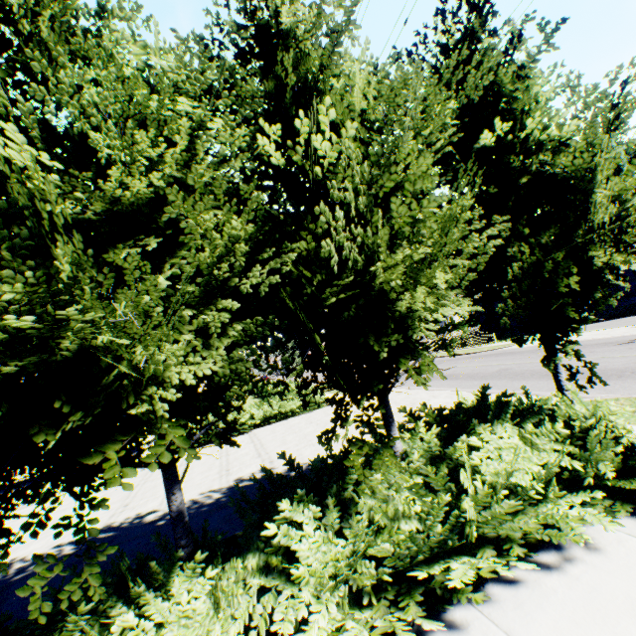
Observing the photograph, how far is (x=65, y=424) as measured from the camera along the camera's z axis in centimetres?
217

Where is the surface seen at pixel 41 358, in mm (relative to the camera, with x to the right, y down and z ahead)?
(-1970, 286, 2264)

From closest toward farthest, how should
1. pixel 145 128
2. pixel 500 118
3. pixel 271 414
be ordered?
1. pixel 145 128
2. pixel 500 118
3. pixel 271 414

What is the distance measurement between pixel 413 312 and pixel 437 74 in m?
4.17

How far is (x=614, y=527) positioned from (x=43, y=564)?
4869mm

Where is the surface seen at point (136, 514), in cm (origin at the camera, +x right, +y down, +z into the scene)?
(-443, 479, 776)

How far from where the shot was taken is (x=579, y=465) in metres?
3.77

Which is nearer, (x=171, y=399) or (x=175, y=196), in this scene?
(x=175, y=196)

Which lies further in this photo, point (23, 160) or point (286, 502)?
point (286, 502)

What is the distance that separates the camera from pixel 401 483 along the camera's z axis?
3287 millimetres

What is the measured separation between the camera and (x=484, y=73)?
4781 mm

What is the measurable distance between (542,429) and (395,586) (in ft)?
8.39

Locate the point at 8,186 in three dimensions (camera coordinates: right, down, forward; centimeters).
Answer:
(-212, -90, 218)

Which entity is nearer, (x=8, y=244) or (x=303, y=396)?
(x=8, y=244)

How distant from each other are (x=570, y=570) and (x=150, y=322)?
14.0ft

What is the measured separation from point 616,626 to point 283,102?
5.52 meters

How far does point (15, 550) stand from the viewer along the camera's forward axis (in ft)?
24.5

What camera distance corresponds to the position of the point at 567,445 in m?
3.94

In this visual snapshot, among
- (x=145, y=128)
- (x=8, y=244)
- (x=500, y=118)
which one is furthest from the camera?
(x=500, y=118)

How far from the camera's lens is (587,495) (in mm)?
3590

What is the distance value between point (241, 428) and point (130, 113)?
14525mm

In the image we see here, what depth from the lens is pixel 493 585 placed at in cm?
300

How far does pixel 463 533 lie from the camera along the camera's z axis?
130 inches
